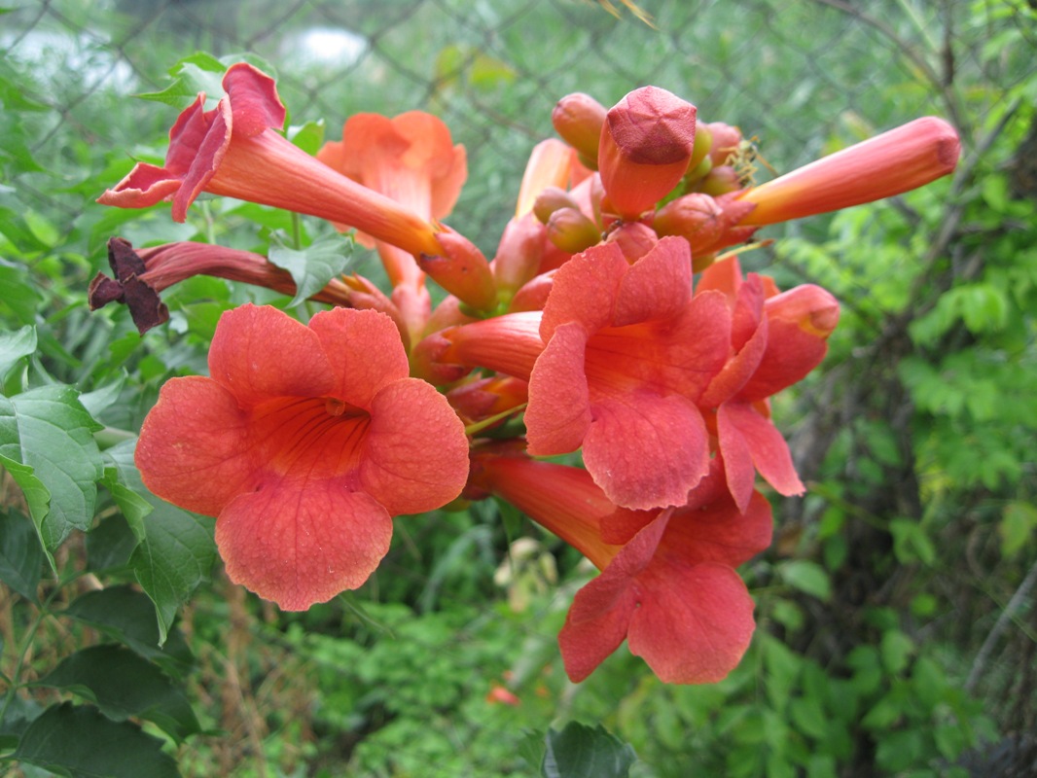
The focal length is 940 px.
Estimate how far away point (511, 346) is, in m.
0.159
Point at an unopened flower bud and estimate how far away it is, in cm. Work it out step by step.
Position in the image: (860, 172)
Opposite edges: (743, 222), (957, 139)
Apparent size = √((957 - 743)² + (222 - 139)²) = 230 px
Actual size ≈ 4.3 cm
Depth = focal length · actual size / apparent size = 940 · 4.3 / 230 = 17.6 cm
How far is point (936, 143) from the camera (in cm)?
16.9
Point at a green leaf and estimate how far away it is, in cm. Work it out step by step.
Position in the image: (160, 539)
Opposite edges: (119, 445), (187, 599)
Apparent size = √((187 - 119)² + (599 - 445)²) = 168 px
Actual size ≈ 2.6 cm
Depth = focal length · actual size / apparent size = 940 · 2.6 / 168 = 14.5 cm
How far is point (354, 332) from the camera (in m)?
0.138
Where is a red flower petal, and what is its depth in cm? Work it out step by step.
Position in the image: (303, 541)
Opposite edges: (218, 545), (390, 534)
Apparent size = √((390 - 218)² + (545 - 534)²) = 172 px
Actual size ≈ 2.5 cm
Depth = focal length · actual size / apparent size = 940 · 2.5 / 172 = 13.7 cm
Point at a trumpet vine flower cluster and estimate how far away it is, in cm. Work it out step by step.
Position in the image: (500, 356)
Opposite edges: (95, 306), (817, 362)
Apparent size = √((817 - 95)² + (362 - 306)²) = 724 px
Actual size ≈ 12.4 cm
Depth = focal length · actual size / apparent size = 940 · 12.4 / 724 = 16.1 cm
